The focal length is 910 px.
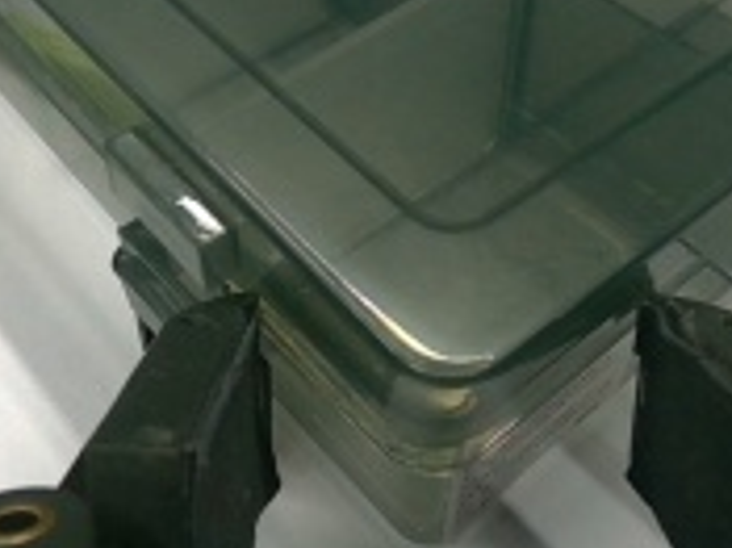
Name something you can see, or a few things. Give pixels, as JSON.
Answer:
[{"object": "box", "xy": [474, 64]}]

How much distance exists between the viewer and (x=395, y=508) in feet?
0.377

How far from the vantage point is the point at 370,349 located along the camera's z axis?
3.56 inches

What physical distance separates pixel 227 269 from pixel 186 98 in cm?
2.3

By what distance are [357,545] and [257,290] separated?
0.049 m

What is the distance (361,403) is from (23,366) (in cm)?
7.1

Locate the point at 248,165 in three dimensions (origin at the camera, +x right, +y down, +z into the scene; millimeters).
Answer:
(-13, -12, 99)

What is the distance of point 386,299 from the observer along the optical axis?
0.092 meters

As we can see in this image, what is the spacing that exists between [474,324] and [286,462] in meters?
0.050

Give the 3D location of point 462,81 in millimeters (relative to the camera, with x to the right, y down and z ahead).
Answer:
(12, -24, 117)

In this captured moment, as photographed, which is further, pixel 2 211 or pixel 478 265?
pixel 2 211

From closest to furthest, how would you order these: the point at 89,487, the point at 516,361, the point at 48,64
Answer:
1. the point at 89,487
2. the point at 516,361
3. the point at 48,64

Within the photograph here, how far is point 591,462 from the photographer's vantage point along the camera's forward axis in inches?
5.09

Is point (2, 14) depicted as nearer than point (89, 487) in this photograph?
No

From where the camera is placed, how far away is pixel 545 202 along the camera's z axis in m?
0.087

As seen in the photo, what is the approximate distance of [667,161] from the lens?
0.327 ft

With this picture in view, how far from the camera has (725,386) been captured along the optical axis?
0.247ft

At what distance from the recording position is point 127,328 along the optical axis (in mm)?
145
